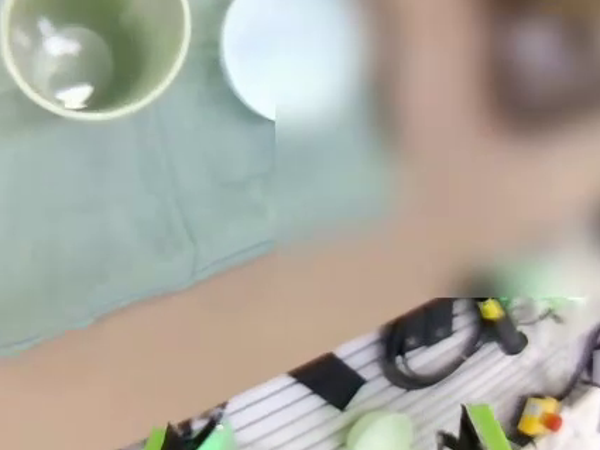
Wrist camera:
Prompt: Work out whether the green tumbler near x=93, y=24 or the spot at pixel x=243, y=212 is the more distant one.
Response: Looks like the spot at pixel x=243, y=212.

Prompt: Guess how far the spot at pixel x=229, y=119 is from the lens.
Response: It's 0.402 m away.

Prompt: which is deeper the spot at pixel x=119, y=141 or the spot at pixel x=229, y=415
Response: My answer is the spot at pixel x=229, y=415.

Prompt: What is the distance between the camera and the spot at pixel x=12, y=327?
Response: Approximately 0.334 m.

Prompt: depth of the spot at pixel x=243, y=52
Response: Its depth is about 0.352 m.

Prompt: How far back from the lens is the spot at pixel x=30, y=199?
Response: It's roughly 0.336 m from the lens.

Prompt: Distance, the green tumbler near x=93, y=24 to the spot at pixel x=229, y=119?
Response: Around 0.131 m, point to point.

